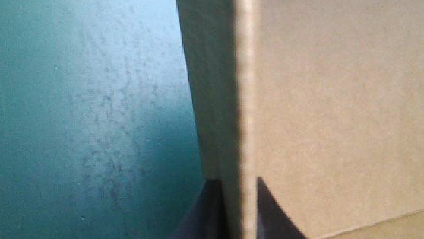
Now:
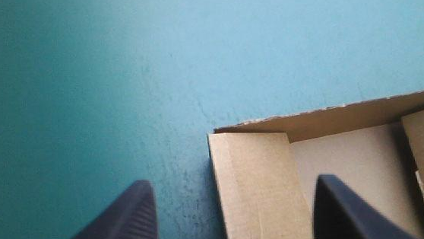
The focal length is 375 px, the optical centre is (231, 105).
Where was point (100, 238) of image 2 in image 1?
on the gripper
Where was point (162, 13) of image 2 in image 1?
out of view
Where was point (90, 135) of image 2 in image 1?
[46, 18]
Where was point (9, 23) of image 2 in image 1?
out of view
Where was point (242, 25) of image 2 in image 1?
out of view
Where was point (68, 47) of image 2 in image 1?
out of view
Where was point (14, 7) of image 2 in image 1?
out of view
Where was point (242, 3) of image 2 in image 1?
out of view
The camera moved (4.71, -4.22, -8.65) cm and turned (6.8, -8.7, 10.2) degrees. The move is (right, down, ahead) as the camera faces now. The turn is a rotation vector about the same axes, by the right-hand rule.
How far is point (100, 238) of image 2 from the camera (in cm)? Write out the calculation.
In image 1: it moves with the camera, so can't triangulate
Depth ≈ 8.2 cm
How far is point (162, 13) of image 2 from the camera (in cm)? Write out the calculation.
In image 1: out of view, so can't triangulate
Depth ≈ 46.3 cm
